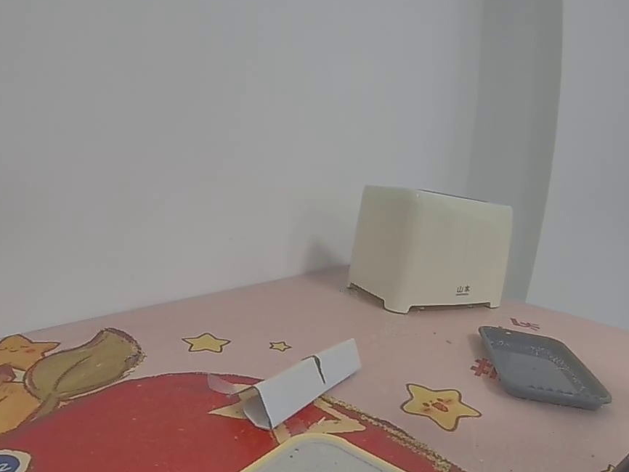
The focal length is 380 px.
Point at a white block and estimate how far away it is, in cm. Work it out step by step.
Pixel: (425, 247)
Edge pixels: (422, 305), (440, 193)
Size in the image = sqrt((440 - 422)^2 + (305 - 193)^2) = 113 px
True size ≈ 14.8 cm
Depth = focal length * true size / size in the image = 380 * 14.8 / 113 = 49.8 cm
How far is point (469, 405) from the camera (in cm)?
27.5
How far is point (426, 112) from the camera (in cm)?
87.7
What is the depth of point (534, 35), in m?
1.04
